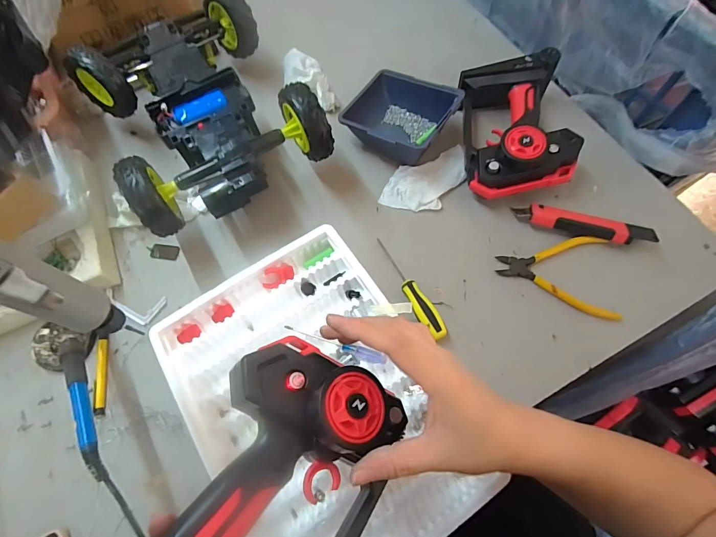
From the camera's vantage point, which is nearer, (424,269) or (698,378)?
(424,269)

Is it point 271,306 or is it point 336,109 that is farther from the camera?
point 336,109

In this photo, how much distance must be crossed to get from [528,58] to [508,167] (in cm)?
18.6

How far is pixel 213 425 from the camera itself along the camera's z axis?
1.336ft

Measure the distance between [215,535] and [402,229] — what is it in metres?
0.39

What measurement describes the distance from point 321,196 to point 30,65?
0.40 m

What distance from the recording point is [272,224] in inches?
20.94

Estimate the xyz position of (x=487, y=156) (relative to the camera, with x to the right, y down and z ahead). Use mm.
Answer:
(169, -146, 492)

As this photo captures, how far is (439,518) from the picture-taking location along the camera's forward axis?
1.203 ft

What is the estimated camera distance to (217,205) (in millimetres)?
459

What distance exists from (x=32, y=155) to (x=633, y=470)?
28.45 inches

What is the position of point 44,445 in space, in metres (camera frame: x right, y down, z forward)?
(-0.362, 0.205, 0.435)

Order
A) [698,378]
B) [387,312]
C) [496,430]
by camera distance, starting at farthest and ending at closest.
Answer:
[698,378], [387,312], [496,430]

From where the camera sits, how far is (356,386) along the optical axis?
10.65 inches

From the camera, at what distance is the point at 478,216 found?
0.52 m

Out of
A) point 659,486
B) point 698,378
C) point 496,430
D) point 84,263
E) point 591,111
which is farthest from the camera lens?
point 698,378

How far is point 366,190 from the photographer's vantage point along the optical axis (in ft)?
1.79

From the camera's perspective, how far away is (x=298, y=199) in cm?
54.1

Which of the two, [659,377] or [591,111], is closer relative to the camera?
[659,377]

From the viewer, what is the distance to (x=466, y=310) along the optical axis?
46.9 cm

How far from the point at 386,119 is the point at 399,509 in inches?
20.36

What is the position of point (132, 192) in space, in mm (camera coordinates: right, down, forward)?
(-241, -82, 402)

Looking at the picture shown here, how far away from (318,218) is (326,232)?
6.1cm
